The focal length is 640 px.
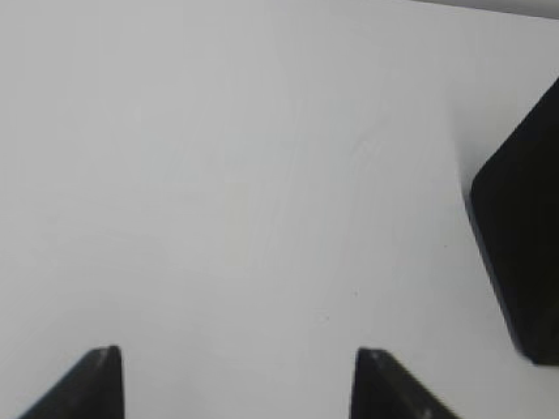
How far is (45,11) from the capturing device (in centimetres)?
56.4

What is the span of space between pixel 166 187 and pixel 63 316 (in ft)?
0.40

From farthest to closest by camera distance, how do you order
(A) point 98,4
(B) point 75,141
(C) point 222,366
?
1. (A) point 98,4
2. (B) point 75,141
3. (C) point 222,366

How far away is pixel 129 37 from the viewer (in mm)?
558

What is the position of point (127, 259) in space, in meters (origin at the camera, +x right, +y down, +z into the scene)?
(-0.095, 0.031, 0.396)

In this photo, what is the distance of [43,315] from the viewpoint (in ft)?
1.18

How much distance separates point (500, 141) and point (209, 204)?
9.92 inches

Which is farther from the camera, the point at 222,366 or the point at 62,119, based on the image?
the point at 62,119

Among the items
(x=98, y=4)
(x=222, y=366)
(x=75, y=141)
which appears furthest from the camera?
(x=98, y=4)

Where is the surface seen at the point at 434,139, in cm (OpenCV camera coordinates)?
(12.3, -5.6, 52.9)

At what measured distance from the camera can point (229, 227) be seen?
429mm

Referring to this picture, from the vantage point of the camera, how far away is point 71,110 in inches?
18.95

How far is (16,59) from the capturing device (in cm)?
51.2

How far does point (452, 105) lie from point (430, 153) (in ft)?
0.24

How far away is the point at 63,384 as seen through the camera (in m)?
0.10

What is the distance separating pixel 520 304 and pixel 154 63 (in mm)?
336

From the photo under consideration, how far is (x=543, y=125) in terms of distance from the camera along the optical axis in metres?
0.42

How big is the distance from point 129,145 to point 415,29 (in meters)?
0.32

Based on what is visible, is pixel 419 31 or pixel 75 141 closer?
pixel 75 141

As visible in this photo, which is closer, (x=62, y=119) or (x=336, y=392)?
(x=336, y=392)

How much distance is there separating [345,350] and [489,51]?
37.7cm

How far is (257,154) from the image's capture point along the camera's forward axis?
0.48m

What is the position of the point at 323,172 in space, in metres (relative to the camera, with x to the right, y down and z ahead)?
(0.032, -0.027, 0.481)
